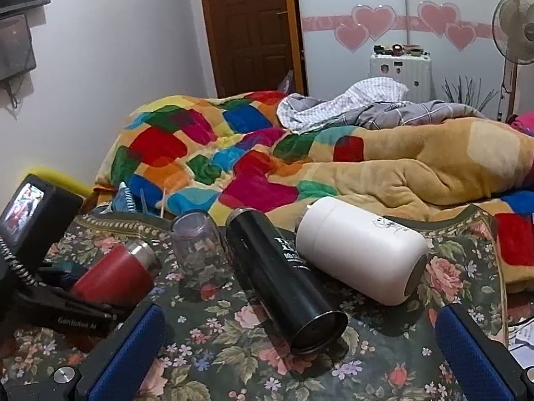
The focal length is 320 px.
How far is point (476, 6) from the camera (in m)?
1.520
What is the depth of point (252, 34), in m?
2.492
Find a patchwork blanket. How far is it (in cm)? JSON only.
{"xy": [183, 154], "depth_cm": 85.4}
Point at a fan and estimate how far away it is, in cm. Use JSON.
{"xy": [522, 25], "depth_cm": 112.5}
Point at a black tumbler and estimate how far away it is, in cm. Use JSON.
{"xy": [282, 280], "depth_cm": 31.1}
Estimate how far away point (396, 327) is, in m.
0.314
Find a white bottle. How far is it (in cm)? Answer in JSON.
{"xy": [372, 254], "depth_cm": 30.6}
